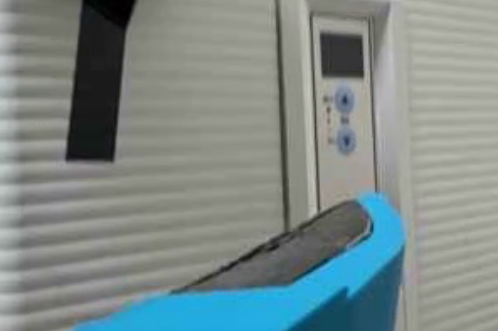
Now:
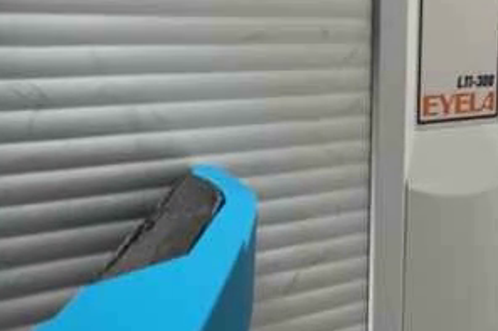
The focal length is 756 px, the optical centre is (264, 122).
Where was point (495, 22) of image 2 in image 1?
[372, 191]
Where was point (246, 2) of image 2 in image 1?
[197, 199]
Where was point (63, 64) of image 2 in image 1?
[78, 254]
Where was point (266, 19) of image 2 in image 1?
[211, 209]
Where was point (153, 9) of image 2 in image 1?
[136, 211]
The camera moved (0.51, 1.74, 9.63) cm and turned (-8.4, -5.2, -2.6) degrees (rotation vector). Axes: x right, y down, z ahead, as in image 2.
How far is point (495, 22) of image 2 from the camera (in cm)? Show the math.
Match in image 1: (372, 191)
Lens distortion: small
With the camera's turn undone = (372, 191) rotated by (8.4, 5.2, 2.6) degrees = (442, 87)
Disparity in y = 87 − 22 = 65 px
Pixels from centre = 87 − 122 = -35 px
Depth = (focal length × move down − pixels from centre × move ahead) ÷ disparity = (756 × 1.74 − (-35) × 9.63) ÷ 65 = (1315.44 − (-337.05)) ÷ 65 = 1652.49 ÷ 65 = 25.4 cm
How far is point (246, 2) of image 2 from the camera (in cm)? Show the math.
Match in image 1: (197, 199)
Lens distortion: small
With the camera's turn undone = (197, 199) rotated by (8.4, 5.2, 2.6) degrees = (265, 86)
Disparity in y = 86 − 2 = 84 px
Pixels from centre = 86 − 122 = -36 px
Depth = (focal length × move down − pixels from centre × move ahead) ÷ disparity = (756 × 1.74 − (-36) × 9.63) ÷ 84 = (1315.44 − (-346.68)) ÷ 84 = 1662.12 ÷ 84 = 19.8 cm
